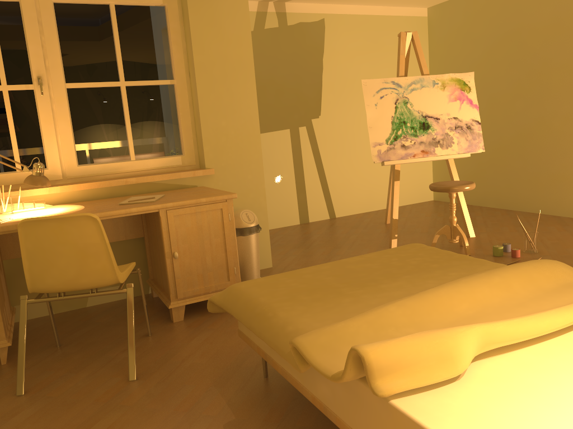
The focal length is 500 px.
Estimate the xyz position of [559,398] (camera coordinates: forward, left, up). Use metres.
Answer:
(1.20, -0.66, -0.45)

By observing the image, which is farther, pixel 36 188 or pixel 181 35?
pixel 181 35

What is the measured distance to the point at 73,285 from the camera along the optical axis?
2.32 metres

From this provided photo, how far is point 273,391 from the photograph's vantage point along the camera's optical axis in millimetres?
2081

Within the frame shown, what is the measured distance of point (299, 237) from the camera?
4985 millimetres

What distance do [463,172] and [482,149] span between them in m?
1.66

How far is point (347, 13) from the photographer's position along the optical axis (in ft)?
18.4

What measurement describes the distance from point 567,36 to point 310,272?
3919 millimetres

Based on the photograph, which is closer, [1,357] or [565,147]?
[1,357]

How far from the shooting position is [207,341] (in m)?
2.65

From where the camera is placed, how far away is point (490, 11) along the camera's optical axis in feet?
17.4

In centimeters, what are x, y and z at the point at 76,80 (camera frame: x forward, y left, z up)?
(332, 141, 90)

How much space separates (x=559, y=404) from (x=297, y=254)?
10.4 feet

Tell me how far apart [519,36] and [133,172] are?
13.3ft

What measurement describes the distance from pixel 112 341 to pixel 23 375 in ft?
1.82

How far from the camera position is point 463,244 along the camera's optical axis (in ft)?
12.7

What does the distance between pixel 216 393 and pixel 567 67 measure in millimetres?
4431

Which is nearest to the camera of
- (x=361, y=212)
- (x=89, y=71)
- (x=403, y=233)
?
(x=89, y=71)

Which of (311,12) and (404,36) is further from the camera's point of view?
(311,12)

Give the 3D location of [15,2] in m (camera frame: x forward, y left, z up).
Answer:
(3.12, 1.70, 1.33)

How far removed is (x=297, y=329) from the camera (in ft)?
5.41

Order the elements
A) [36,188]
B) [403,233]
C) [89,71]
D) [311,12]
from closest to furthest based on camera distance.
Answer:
[36,188] → [89,71] → [403,233] → [311,12]

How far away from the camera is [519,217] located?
503 centimetres
